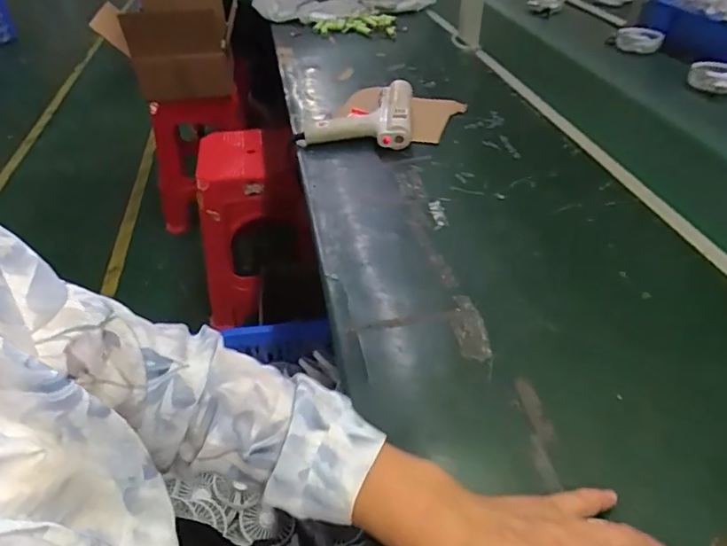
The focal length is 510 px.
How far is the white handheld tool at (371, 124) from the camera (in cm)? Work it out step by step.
Opposite edges: (296, 141), (410, 143)
True size across the view ≈ 17.5 cm
Size in the image = √((410 - 296)² + (143 - 141)²) = 114 px
Depth = focal length × true size / size in the image = 510 × 17.5 / 114 = 78.3 cm
